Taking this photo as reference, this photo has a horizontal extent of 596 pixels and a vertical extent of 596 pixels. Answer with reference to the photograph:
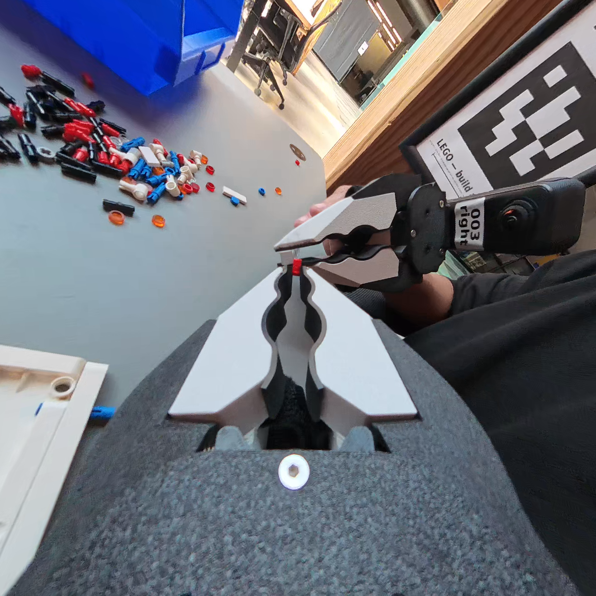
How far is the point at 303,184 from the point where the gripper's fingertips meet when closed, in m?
0.266

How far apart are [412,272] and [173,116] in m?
0.268

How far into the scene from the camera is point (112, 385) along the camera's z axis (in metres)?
0.114

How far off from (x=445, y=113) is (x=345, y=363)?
57.5 cm

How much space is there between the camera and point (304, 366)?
0.197 m

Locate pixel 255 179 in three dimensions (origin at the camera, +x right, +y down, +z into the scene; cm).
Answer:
(-4.9, -13.6, 28.7)

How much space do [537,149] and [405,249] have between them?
40.2 cm

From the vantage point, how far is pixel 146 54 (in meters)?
0.203

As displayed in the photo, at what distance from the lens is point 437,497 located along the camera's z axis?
0.152ft

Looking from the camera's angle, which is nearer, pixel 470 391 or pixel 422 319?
pixel 470 391

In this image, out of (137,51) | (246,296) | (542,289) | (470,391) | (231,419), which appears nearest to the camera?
(231,419)

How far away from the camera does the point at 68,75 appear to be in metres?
0.183

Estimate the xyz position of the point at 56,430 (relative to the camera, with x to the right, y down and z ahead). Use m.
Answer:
(-0.089, 0.049, 0.092)

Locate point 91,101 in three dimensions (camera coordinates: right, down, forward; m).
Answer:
(-0.153, -0.145, 0.185)

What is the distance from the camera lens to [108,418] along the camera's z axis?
0.108m

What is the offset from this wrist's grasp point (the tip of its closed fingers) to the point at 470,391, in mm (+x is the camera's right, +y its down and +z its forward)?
(185, 115, 115)

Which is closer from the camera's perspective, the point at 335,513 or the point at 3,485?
the point at 335,513

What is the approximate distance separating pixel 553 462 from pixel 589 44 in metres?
0.538

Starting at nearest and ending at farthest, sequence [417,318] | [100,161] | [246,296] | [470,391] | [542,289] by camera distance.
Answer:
1. [246,296]
2. [100,161]
3. [470,391]
4. [542,289]
5. [417,318]

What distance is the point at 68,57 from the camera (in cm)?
19.1

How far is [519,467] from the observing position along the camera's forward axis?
201 millimetres

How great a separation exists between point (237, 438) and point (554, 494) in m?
0.260

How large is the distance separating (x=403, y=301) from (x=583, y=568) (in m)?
0.309

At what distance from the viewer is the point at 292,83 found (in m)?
3.832

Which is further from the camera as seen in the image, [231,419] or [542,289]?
[542,289]

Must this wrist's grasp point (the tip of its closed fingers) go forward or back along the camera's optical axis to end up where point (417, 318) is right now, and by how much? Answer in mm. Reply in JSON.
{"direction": "forward", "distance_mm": 284}

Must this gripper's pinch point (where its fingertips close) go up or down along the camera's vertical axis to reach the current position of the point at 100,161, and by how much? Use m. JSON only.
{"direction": "up", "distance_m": 0.073}
